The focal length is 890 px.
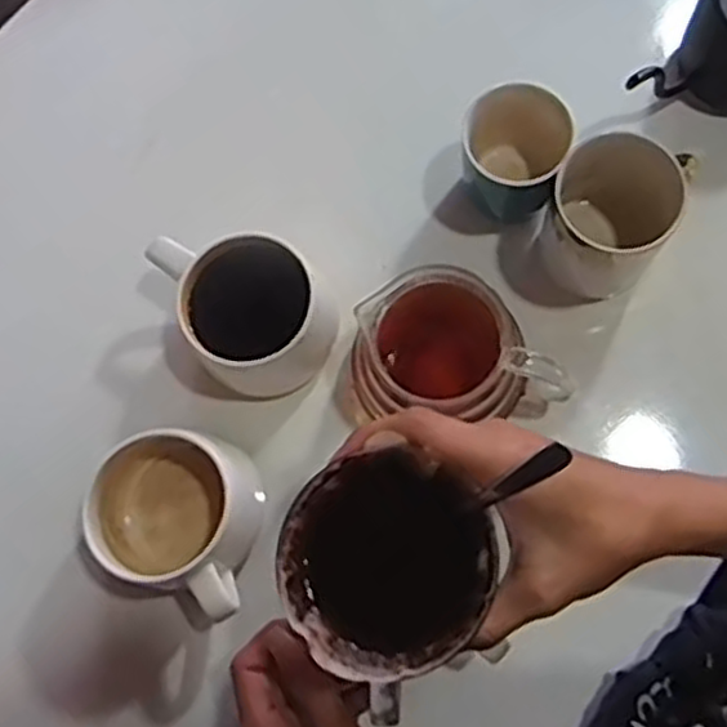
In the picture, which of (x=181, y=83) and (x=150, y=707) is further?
(x=181, y=83)

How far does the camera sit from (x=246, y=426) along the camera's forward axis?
0.553m

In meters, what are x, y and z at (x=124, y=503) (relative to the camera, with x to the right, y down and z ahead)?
(-0.140, 0.081, 0.545)

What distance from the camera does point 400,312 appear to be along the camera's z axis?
558mm

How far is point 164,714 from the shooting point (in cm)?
53.6

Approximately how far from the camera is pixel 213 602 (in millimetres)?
485

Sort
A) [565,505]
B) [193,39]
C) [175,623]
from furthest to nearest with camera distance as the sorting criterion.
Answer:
[193,39] → [175,623] → [565,505]

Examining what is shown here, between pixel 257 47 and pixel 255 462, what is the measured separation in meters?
0.330

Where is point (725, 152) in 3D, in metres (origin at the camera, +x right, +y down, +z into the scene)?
(0.242, -0.140, 0.567)

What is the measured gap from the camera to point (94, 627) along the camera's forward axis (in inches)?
21.57

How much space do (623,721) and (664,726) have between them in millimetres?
30

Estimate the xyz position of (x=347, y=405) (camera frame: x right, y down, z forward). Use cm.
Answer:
(-0.9, 2.5, 55.8)

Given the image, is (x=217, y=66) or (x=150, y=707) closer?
(x=150, y=707)

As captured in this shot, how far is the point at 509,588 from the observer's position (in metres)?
0.393

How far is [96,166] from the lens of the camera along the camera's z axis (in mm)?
691

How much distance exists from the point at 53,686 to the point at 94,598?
0.050 metres

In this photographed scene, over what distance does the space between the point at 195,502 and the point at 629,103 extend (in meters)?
0.383

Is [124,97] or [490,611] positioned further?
[124,97]

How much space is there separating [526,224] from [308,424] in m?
0.186

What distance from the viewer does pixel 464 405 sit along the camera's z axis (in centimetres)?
48.5

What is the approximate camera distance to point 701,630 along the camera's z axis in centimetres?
48.4

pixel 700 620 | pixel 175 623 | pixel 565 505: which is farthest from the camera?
pixel 175 623

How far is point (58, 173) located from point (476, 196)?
33.3 centimetres
